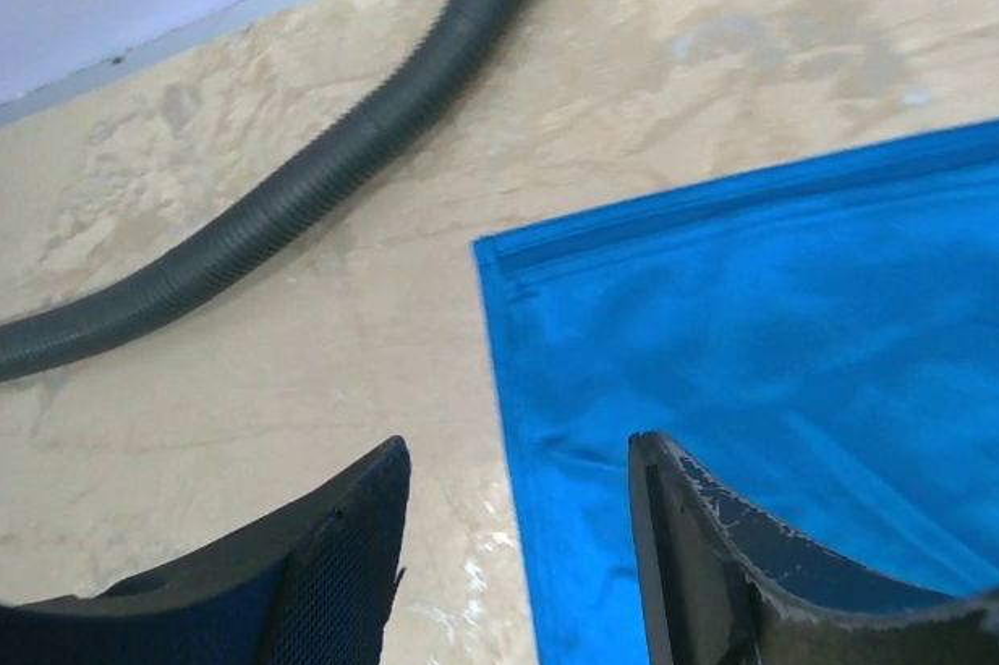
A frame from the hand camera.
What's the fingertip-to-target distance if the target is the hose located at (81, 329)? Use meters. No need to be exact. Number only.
0.24
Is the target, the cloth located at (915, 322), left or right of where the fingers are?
right
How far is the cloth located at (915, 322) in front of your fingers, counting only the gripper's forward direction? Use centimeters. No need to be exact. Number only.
7
